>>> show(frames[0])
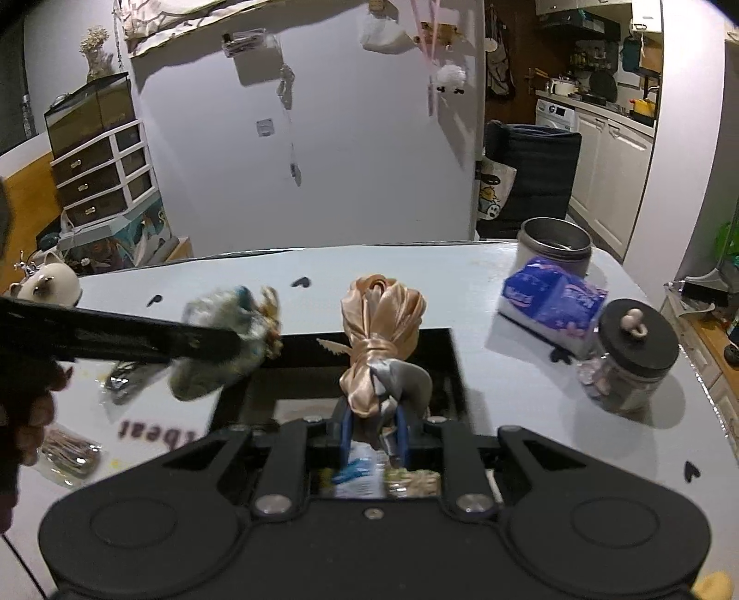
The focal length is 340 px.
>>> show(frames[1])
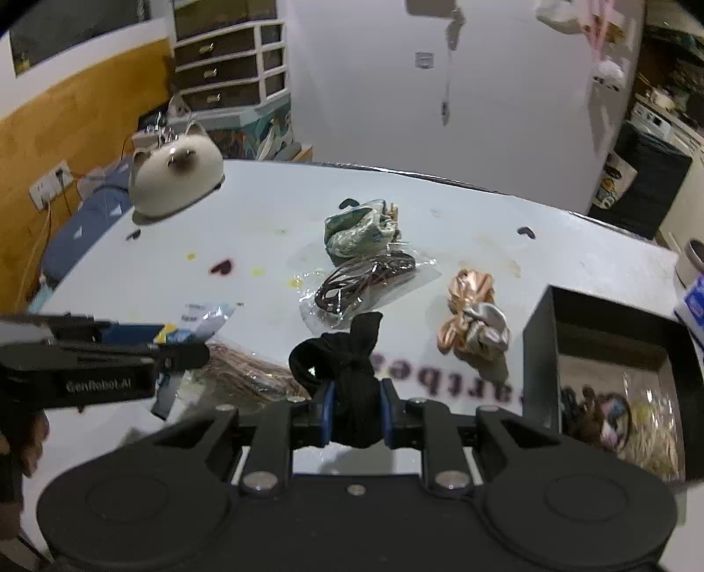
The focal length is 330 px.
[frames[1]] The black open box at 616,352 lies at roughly 10.8 inches from the camera.
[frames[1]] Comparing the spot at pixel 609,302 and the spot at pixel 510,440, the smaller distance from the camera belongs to the spot at pixel 510,440.
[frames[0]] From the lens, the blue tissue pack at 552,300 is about 13.8 inches away.
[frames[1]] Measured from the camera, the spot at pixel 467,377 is 11.1 inches away.
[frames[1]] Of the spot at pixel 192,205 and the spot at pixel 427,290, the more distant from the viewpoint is the spot at pixel 192,205.
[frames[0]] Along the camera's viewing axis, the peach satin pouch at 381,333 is 6.1 inches out.
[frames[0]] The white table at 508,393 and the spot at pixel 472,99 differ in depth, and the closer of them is the white table at 508,393.
